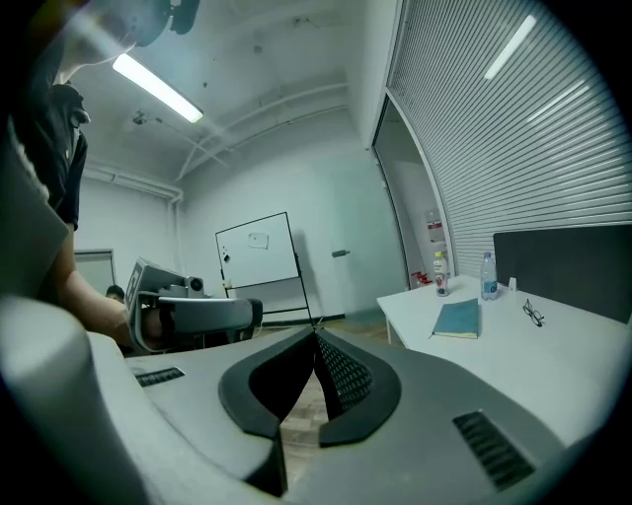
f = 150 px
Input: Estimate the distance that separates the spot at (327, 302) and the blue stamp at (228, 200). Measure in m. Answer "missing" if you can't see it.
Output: missing
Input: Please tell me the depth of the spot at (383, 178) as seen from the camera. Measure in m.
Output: 1.75
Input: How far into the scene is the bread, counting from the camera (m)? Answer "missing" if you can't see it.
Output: missing
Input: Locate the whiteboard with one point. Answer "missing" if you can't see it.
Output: (258, 252)
